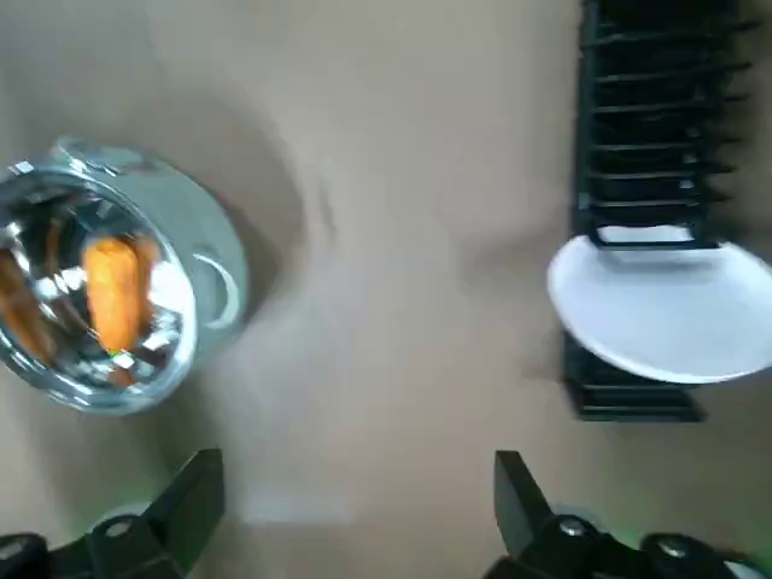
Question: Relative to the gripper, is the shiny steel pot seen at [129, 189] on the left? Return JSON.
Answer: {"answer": true}

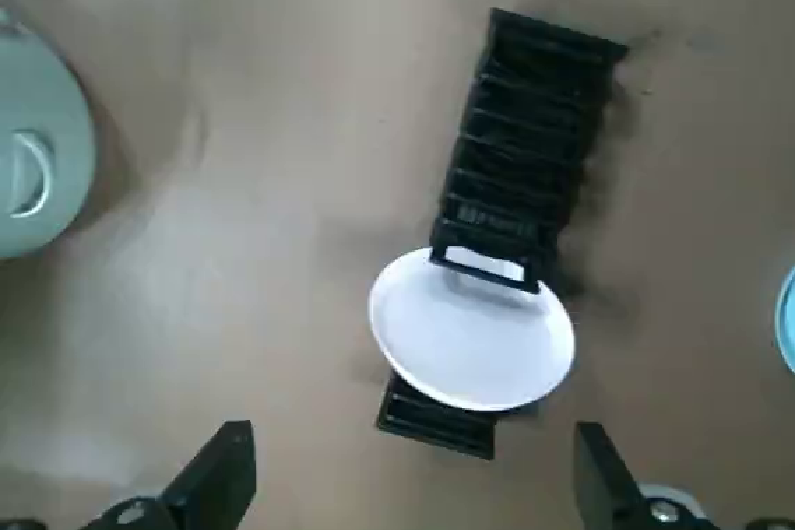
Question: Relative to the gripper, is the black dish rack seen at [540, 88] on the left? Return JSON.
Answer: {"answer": false}

